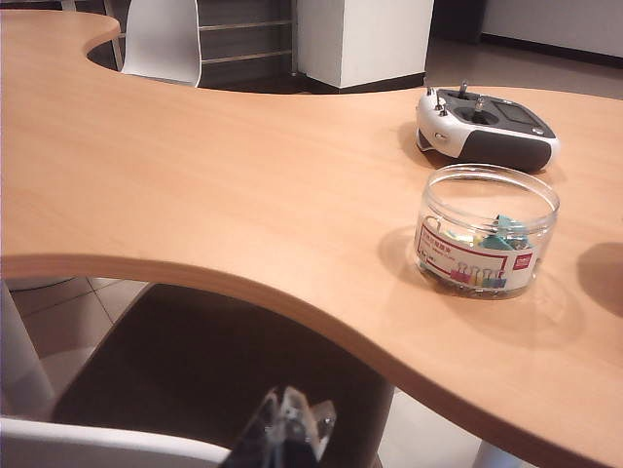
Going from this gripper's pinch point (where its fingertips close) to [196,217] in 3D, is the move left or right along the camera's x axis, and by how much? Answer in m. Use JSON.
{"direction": "left", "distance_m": 0.110}

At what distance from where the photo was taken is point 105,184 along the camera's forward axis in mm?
479

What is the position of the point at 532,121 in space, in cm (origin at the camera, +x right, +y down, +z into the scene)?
(25.8, -13.7, 53.7)

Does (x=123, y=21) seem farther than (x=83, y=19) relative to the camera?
Yes

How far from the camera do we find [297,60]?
360.1 cm

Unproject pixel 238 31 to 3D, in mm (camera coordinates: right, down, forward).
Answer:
(-584, -1472, 3214)

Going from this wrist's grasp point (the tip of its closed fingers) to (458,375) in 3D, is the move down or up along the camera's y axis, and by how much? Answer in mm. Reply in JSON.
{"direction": "down", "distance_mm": 49}

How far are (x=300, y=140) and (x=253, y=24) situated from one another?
298.9 centimetres

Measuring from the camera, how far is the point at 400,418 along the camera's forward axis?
1.09 meters

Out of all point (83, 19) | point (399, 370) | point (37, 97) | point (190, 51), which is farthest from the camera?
point (190, 51)

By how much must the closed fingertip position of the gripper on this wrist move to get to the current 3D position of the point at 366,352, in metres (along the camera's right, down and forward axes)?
(0.041, 0.042, 0.206)

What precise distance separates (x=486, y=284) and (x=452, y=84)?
3621mm

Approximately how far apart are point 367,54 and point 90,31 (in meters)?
2.46

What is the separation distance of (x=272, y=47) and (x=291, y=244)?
133.58 inches

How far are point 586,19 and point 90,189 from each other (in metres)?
5.47

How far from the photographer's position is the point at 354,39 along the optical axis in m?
3.22

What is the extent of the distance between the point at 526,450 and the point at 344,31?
3.28 metres

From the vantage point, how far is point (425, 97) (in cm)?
57.7

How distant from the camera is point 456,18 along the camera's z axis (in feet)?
17.74

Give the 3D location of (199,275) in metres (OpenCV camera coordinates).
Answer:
(-0.099, 0.033, 0.364)

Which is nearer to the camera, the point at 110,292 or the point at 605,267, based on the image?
the point at 605,267

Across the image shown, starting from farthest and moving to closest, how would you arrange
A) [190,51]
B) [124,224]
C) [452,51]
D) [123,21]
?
[452,51]
[123,21]
[190,51]
[124,224]

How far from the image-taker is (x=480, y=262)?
31.7 cm

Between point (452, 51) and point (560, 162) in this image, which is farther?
point (452, 51)

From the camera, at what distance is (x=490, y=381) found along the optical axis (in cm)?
27.0

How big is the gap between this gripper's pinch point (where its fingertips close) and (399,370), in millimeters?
205

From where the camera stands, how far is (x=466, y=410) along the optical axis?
261mm
